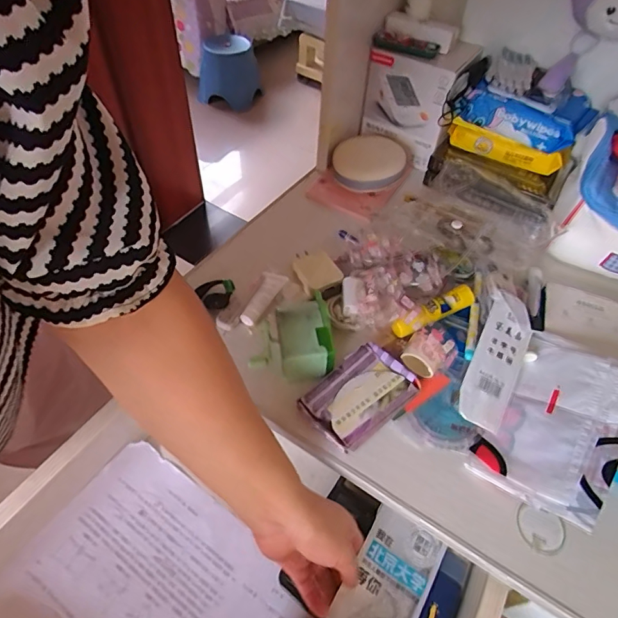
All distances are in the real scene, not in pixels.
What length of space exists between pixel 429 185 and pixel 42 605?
0.684 meters

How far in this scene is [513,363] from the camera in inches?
17.30

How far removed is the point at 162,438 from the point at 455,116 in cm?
55.9

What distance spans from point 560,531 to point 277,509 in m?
0.245

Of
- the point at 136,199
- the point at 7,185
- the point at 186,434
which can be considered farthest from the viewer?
the point at 186,434

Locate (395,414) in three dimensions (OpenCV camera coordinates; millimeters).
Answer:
(83, 100, 421)

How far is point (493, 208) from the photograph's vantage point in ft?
2.080

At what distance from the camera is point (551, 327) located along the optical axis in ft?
1.580

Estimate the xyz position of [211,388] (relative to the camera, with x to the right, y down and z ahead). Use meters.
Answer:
(-0.071, 0.058, 0.327)

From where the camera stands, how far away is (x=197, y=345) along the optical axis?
31.8 centimetres

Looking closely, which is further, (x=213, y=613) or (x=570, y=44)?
(x=570, y=44)

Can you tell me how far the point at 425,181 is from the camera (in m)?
0.665

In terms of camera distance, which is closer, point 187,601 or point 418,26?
point 187,601

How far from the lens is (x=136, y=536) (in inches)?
19.47

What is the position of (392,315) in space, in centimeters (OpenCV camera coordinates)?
(8.7, 0.6, 45.6)

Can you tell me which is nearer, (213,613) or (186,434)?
(186,434)

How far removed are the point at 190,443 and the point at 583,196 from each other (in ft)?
1.631

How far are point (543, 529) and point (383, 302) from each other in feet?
0.820

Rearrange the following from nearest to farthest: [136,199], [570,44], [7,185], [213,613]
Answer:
[7,185], [136,199], [213,613], [570,44]

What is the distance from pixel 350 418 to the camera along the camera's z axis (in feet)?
1.373

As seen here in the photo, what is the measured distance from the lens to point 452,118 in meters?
0.609

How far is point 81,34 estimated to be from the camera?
17.6cm

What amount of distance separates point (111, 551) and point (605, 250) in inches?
25.84
